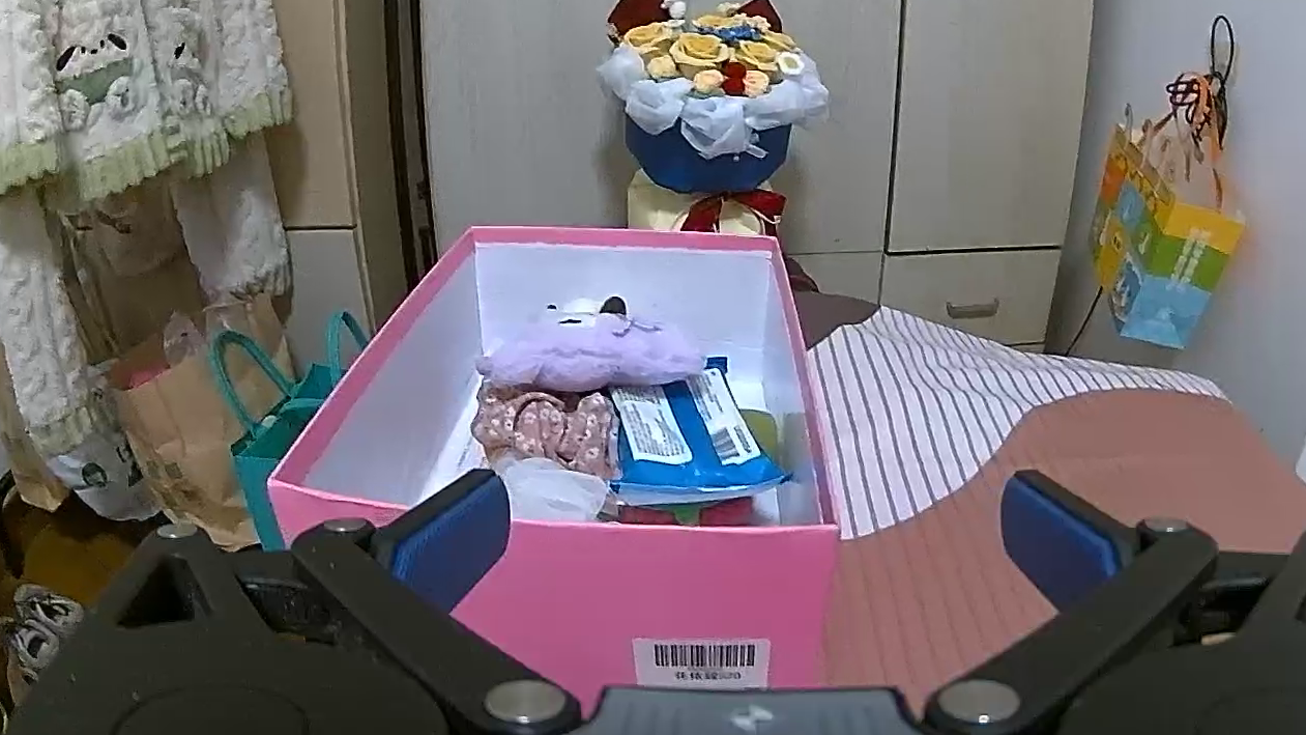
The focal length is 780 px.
Using the usual image convention with the origin at the top-left corner, which has a smaller row index: the purple plush toy or the flower bouquet? Answer: The flower bouquet
Which would use up less space in a suitcase: the flower bouquet or the purple plush toy? Answer: The purple plush toy
If the photo were mistakenly rotated 180 degrees and then flipped left-to-right, which side of centre would the striped cover near <920, 402> be on, left or right? Answer: Right
To describe the purple plush toy compared to the flower bouquet in real life, which word is inaccurate, bigger or smaller? Answer: Bigger
Would the camera flash's light be weaker by the time it reached the flower bouquet than at the blue packet near <689, 445>? Answer: Yes
